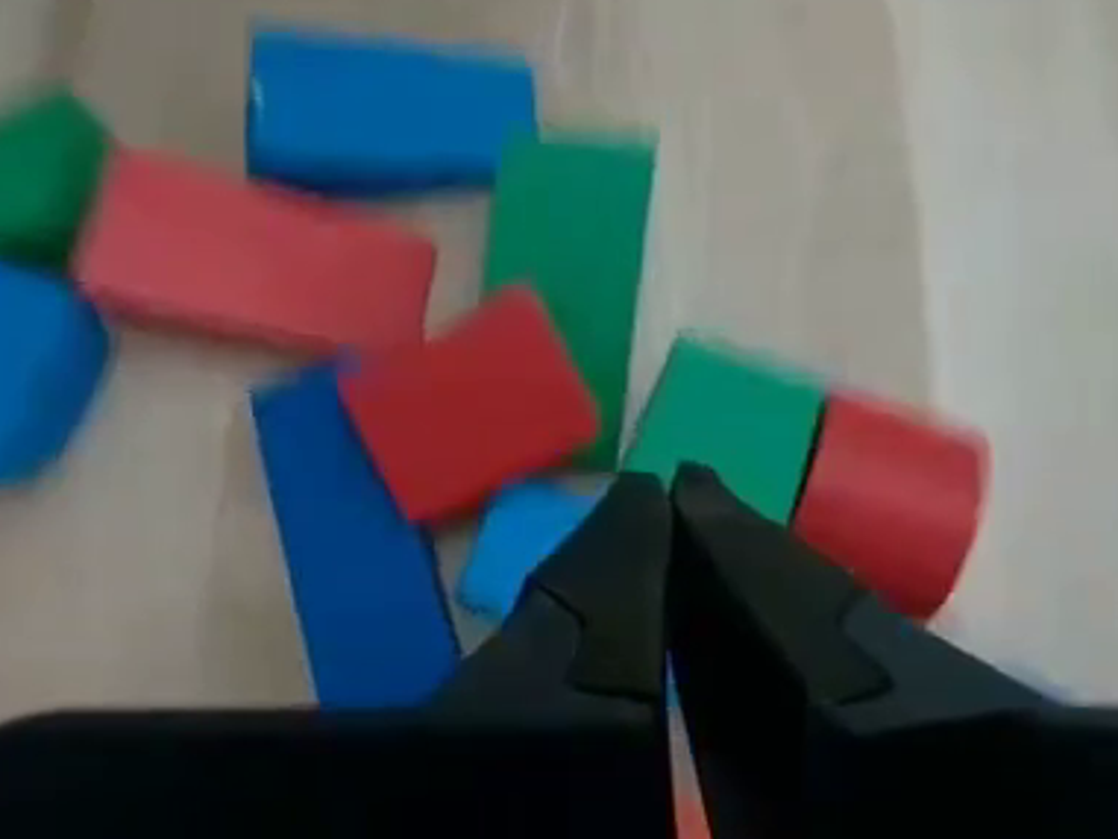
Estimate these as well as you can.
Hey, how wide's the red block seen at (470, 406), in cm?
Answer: Best guess: 3.8 centimetres.
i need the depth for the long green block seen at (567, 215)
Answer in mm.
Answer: Roughly 184 millimetres from the viewpoint.
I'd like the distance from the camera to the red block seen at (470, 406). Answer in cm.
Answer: Somewhere near 16.7 centimetres.
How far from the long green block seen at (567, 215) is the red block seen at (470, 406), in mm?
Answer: They're about 43 millimetres apart.
